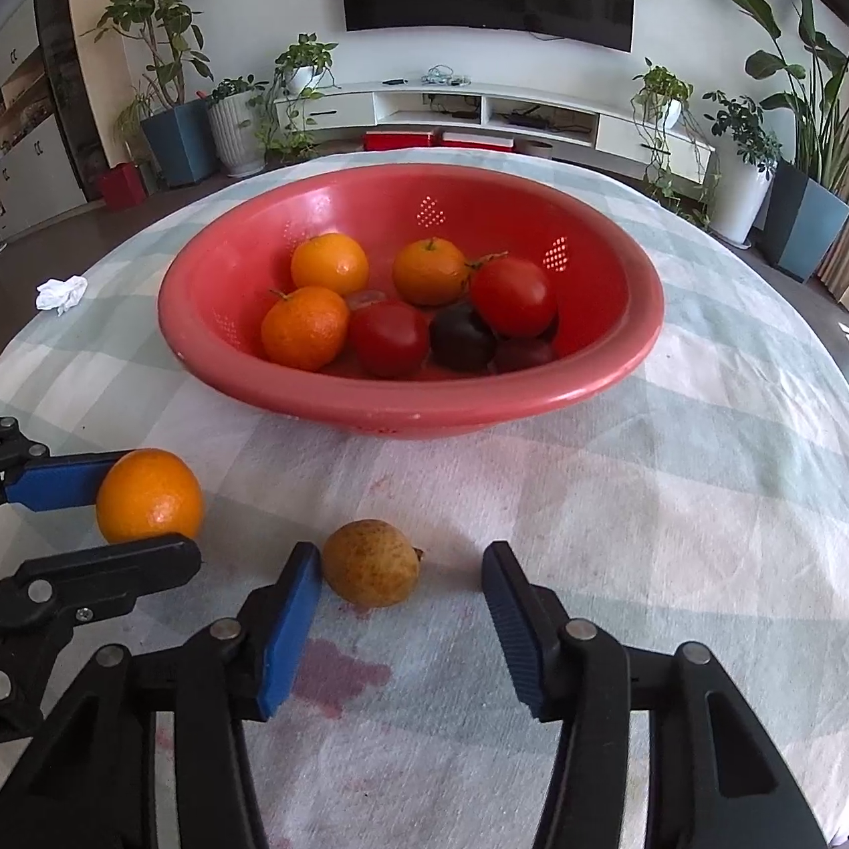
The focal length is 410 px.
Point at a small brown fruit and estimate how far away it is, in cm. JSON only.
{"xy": [369, 561], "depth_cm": 10.8}
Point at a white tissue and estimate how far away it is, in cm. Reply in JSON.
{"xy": [75, 287], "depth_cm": 23.8}
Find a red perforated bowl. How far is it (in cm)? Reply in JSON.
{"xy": [216, 296], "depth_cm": 14.8}
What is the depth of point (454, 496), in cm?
14.1
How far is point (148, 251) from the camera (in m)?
0.274
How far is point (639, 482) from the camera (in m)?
0.138
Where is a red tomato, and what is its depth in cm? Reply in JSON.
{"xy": [510, 293], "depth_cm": 13.9}
